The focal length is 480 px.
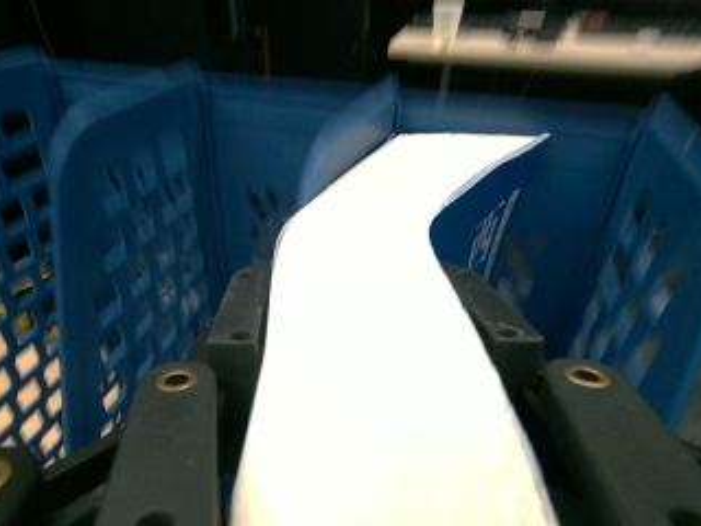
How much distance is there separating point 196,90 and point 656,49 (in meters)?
1.391

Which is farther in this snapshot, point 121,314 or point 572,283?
point 572,283

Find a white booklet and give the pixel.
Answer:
[395,329]

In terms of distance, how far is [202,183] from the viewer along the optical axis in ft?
0.677

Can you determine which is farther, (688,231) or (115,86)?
(115,86)

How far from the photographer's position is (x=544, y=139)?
6.61 inches

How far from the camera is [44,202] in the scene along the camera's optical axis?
223 millimetres

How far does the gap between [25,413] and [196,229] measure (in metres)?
0.134

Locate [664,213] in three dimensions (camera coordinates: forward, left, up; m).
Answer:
(0.132, -0.083, 0.013)

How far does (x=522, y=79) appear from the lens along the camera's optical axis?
1697 millimetres

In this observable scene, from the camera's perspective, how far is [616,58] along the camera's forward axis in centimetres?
119.9

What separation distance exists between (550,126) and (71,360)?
0.582 feet

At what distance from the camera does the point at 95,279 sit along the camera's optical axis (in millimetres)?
151

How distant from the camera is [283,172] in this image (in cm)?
20.1

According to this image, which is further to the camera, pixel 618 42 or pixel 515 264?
pixel 618 42

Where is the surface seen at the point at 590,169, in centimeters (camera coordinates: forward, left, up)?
(17.2, -8.2, 3.2)

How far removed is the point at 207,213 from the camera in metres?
0.214

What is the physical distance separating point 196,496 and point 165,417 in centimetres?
1.4
